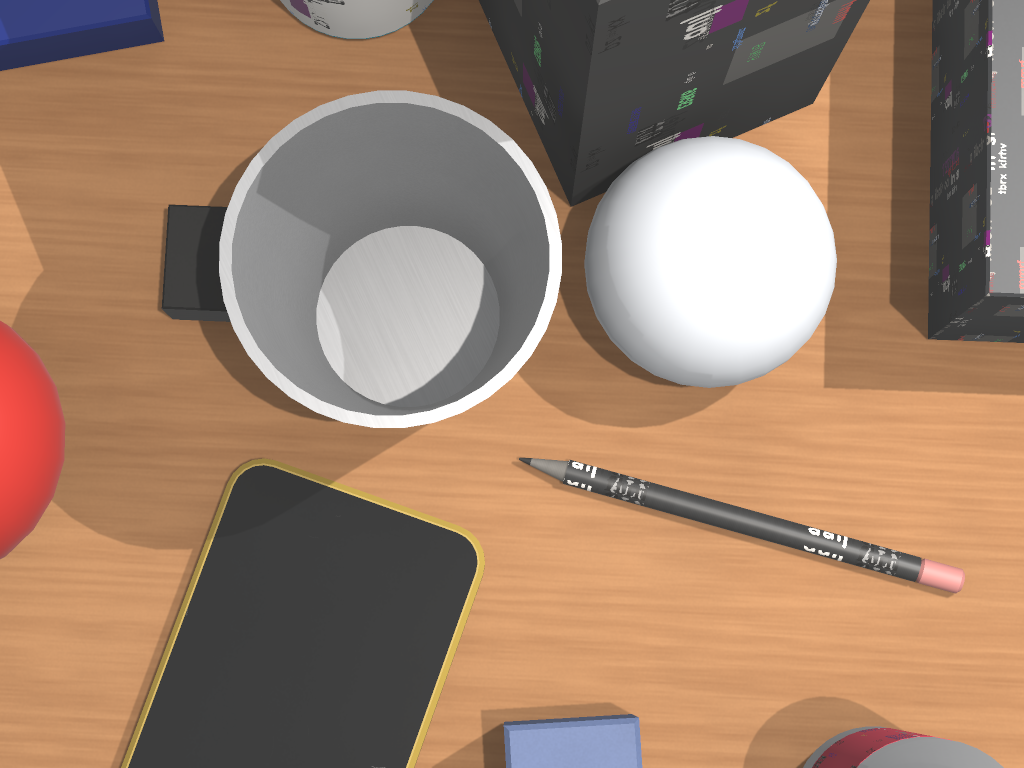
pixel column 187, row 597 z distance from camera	58 cm.
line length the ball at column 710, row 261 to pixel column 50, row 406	17 cm.
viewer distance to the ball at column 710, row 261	53 cm.
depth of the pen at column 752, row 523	58 cm.
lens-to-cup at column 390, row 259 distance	60 cm.
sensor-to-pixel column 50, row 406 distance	55 cm.
